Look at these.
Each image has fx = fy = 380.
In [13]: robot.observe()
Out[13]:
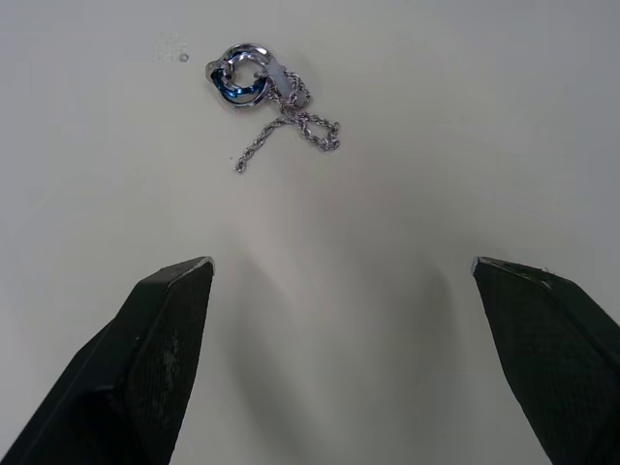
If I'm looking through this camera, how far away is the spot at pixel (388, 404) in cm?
Approximately 11 cm.
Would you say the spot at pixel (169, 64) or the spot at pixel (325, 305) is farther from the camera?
The spot at pixel (169, 64).
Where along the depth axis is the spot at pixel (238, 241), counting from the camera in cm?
Approximately 13 cm.
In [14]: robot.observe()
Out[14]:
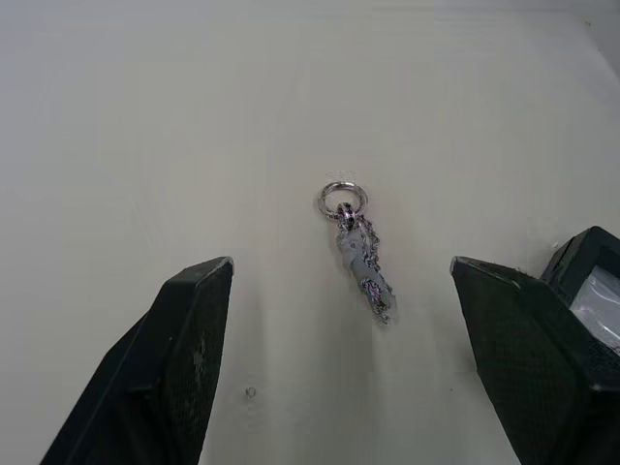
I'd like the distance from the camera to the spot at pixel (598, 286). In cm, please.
Approximately 14 cm.
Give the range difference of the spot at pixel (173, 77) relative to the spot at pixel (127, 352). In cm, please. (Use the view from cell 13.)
Approximately 9 cm.
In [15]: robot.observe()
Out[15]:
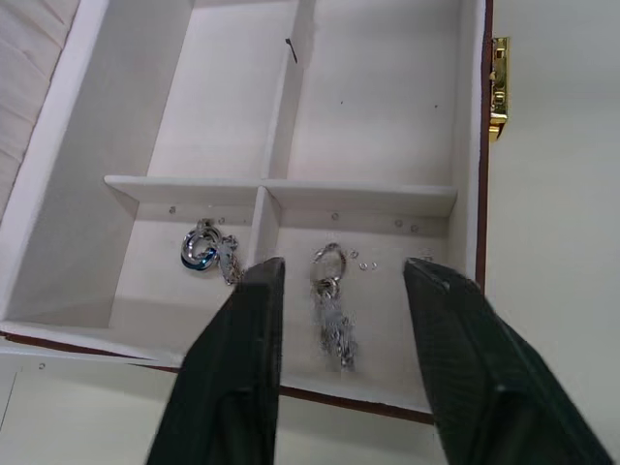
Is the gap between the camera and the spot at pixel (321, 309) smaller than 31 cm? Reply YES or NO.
YES.
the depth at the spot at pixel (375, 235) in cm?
Approximately 16 cm.
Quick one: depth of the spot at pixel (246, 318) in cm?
Approximately 7 cm.
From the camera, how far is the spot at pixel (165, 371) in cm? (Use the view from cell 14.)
Approximately 6 cm.
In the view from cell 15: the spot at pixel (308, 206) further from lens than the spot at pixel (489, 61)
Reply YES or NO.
YES.
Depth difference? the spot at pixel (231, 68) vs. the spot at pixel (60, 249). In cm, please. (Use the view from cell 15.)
Approximately 5 cm.
